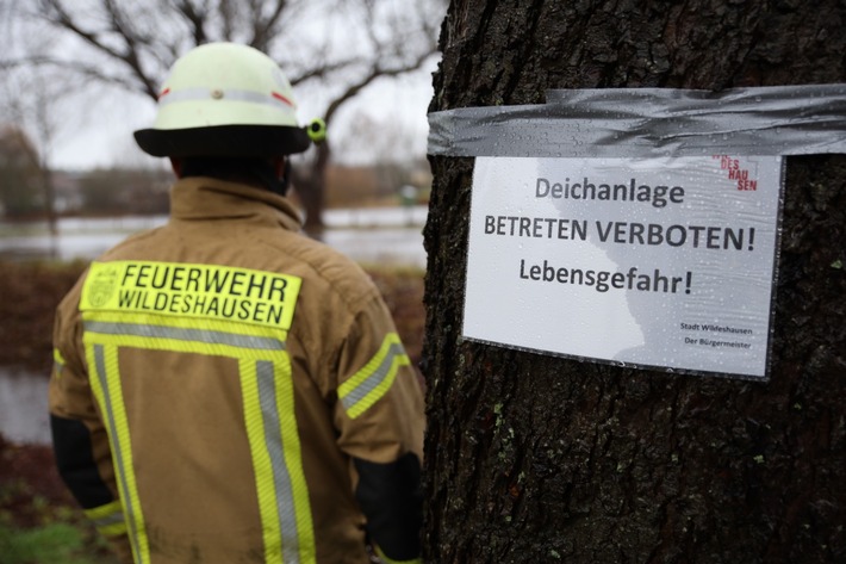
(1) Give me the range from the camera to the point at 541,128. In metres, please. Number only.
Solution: 1.05
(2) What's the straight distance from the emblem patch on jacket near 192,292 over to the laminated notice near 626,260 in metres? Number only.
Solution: 0.65
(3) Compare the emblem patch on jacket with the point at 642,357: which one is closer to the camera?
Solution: point at 642,357
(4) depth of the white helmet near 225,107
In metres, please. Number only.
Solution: 1.54
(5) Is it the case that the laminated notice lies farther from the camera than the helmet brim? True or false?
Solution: false
